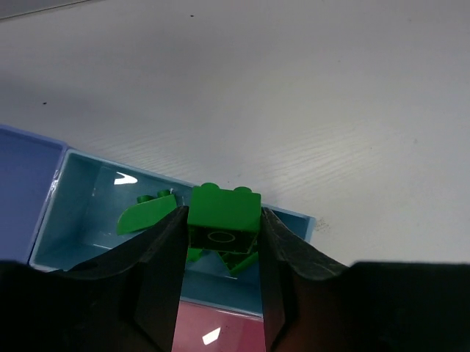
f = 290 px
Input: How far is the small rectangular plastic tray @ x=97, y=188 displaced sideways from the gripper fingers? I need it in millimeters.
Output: left by 107 mm
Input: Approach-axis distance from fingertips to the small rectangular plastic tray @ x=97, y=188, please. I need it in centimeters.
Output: approx. 6.3 cm
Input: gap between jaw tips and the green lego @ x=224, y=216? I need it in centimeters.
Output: approx. 2.5 cm
